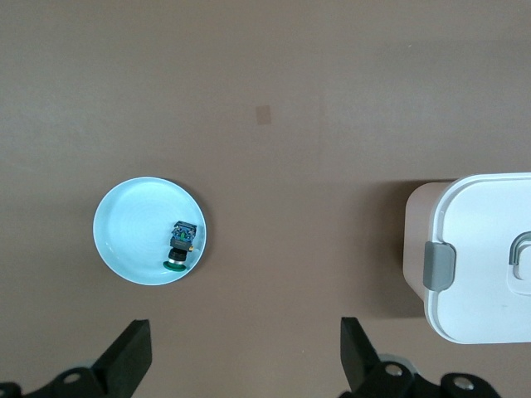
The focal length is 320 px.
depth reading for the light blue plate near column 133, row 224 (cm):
54.2
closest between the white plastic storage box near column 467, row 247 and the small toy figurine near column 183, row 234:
white plastic storage box
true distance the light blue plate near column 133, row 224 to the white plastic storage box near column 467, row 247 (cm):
50.3
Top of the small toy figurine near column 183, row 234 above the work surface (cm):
3.0
